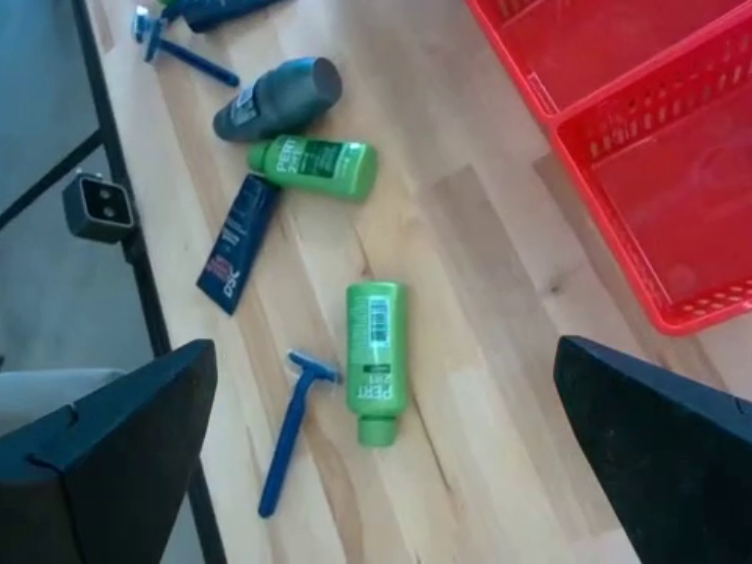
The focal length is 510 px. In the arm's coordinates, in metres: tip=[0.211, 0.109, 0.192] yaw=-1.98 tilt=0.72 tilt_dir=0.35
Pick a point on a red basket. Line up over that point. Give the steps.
Red basket: pixel (702, 143)
Where the gripper would land: (556, 358)
Error right in the picture ≈ 0.075 m
Error up in the picture ≈ 0.110 m
Picture right, in the arm's axes = (cos(yaw), sin(yaw)) = (cos(-1.98), sin(-1.98)) = (-0.398, -0.917)
Picture up, in the arm's axes = (-sin(yaw), cos(yaw)) = (0.917, -0.398)
Move = error right · picture right + error up · picture up = 0.075 · (-0.398, -0.917) + 0.110 · (0.917, -0.398) = (0.071, -0.113) m
Goal = tip + move = (0.211, 0.109) + (0.071, -0.113) = (0.282, -0.004) m
Distance to move = √(0.071² + (-0.113)²) = 0.133 m
Lined up before moving (within 0.02 m)? 0.133 ≥ 0.02, so no
